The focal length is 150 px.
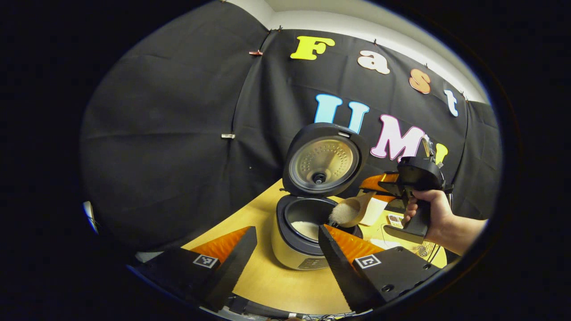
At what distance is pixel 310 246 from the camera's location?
0.242 meters

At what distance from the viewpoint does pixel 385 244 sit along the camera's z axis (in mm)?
396

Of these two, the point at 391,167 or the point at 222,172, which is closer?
the point at 391,167

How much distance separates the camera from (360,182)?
0.793m

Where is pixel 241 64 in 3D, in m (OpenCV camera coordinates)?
(-0.290, -0.731, 0.686)

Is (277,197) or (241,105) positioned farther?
(241,105)

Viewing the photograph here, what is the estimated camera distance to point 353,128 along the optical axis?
0.743 metres

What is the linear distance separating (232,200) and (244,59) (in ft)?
3.756

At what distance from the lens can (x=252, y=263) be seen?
0.291m

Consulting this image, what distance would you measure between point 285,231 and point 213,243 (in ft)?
0.707

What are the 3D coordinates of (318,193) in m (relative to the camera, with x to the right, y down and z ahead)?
(0.104, 0.110, 0.435)

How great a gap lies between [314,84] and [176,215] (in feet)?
3.951

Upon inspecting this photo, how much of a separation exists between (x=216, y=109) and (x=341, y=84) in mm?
757

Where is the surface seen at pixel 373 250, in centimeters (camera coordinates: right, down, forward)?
(6.7, 7.6, 7.3)

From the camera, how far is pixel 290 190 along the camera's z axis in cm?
42.4

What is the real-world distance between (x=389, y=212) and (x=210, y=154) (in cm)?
116.3

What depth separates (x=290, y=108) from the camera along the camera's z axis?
0.817 meters

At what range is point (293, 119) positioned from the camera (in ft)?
2.718

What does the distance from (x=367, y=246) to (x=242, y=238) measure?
0.110 meters

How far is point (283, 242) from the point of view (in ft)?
0.839

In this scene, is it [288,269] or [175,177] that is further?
[175,177]
